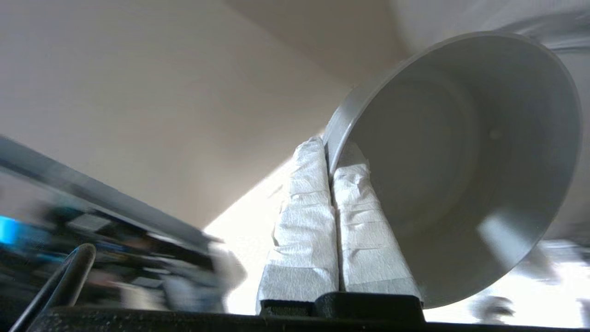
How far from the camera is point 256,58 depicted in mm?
483

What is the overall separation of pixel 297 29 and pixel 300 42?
0.02m

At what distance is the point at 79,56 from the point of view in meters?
0.43

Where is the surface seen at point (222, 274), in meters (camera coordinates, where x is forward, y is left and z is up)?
(0.658, 0.162, -0.238)

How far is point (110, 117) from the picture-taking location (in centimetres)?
45.1

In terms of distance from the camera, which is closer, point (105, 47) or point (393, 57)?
point (105, 47)

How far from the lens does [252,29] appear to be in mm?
455

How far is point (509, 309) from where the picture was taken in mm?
518

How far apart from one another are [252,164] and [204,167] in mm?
95

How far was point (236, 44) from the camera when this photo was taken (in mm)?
458

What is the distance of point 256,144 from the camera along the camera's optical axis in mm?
582

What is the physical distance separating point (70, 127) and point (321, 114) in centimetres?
42.7

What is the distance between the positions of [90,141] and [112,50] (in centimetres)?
14.6

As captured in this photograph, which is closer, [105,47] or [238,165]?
[105,47]

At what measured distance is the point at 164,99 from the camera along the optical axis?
464mm

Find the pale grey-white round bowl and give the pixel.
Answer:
(460, 161)

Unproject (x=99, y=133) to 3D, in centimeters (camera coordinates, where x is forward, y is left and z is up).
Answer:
(45.9, 30.7, 5.3)
